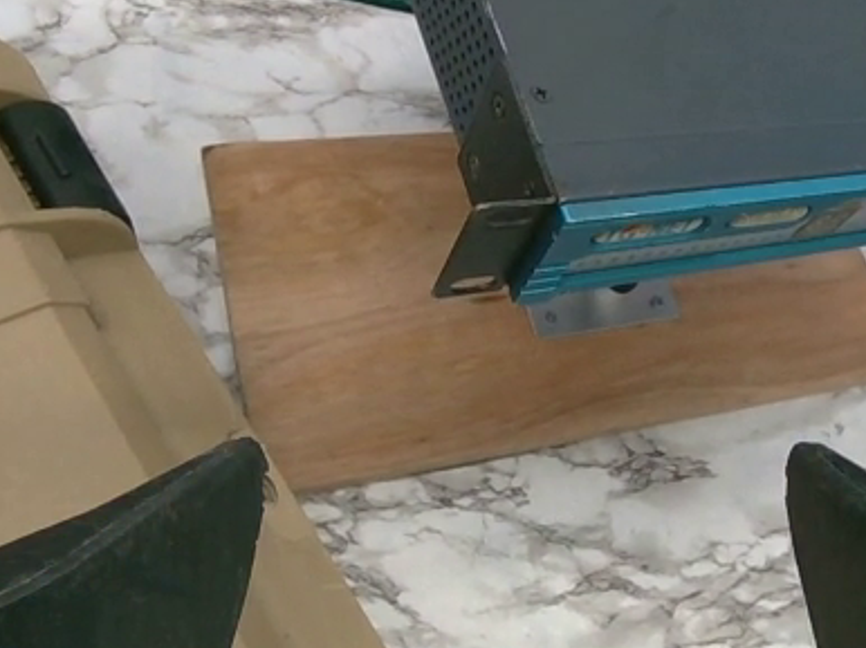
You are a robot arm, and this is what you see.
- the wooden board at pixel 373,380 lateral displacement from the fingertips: Left 10 cm.
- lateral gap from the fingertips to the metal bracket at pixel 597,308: Right 3 cm.
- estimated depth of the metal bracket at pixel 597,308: 56 cm.
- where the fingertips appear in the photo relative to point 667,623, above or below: Above.
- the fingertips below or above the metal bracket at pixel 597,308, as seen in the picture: Below.
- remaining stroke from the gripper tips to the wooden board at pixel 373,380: 22 cm.
